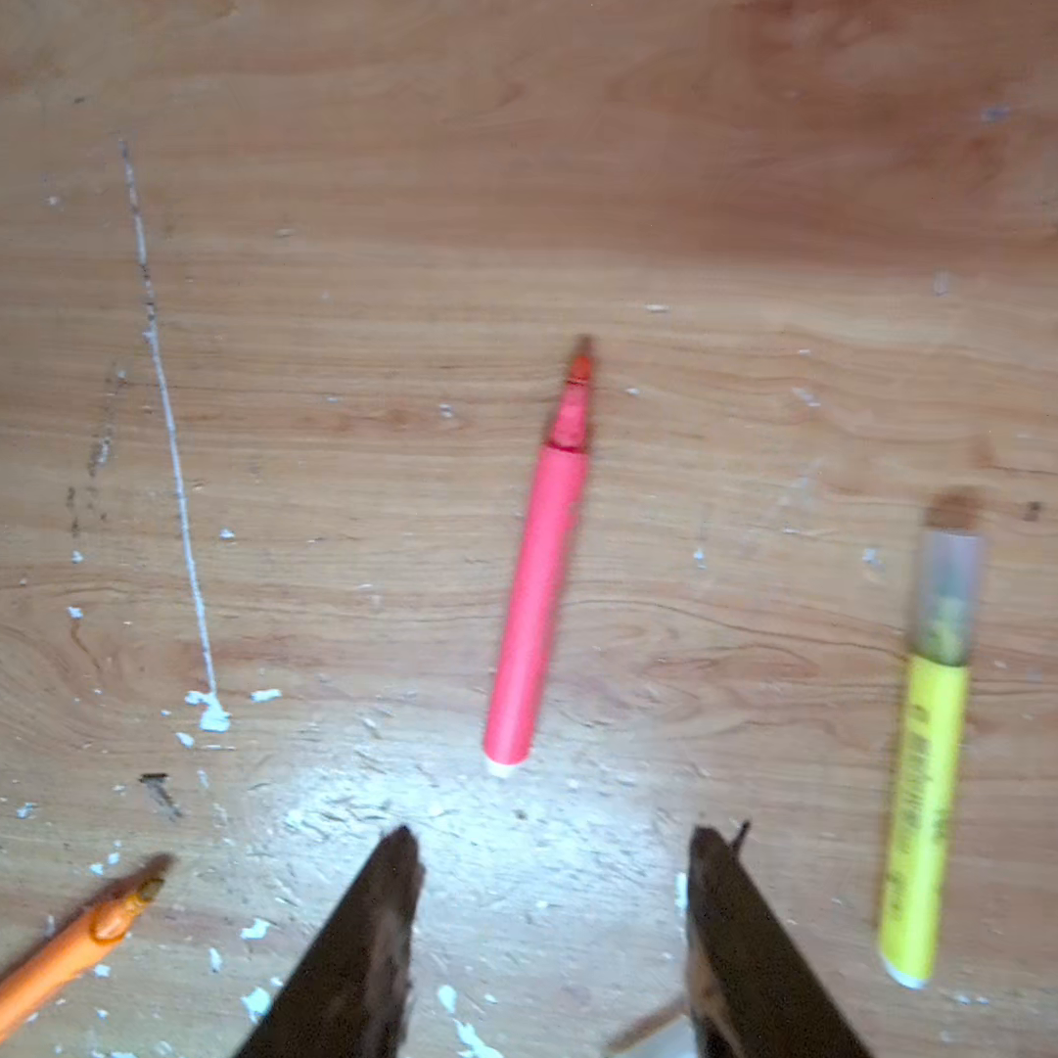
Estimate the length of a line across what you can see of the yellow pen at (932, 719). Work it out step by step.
Physical size ~ 13.4 cm
Edges: (903, 985), (953, 528)
Size in the image = sqrt((953 - 903)**2 + (985 - 528)**2) = 460 px
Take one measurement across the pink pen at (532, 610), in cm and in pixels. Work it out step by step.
Physical size ~ 12.8 cm
Edges: (500, 775), (587, 340)
Size in the image = sqrt((587 - 500)**2 + (775 - 340)**2) = 444 px
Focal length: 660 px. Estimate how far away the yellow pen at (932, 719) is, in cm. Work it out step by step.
Depth = focal length * physical size / size in the image = 660 * 13.4 / 460 = 19.2 cm
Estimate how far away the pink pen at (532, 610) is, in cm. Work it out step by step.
Depth = focal length * physical size / size in the image = 660 * 12.8 / 444 = 19.0 cm
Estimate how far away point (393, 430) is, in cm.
20.8
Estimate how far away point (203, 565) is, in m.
0.220
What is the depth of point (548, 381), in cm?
20.1
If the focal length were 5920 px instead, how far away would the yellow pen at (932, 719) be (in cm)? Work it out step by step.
Depth = focal length * physical size / size in the image = 5920 * 13.4 / 460 = 172.5 cm
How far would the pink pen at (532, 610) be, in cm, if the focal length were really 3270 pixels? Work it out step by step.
Depth = focal length * physical size / size in the image = 3270 * 12.8 / 444 = 94.3 cm
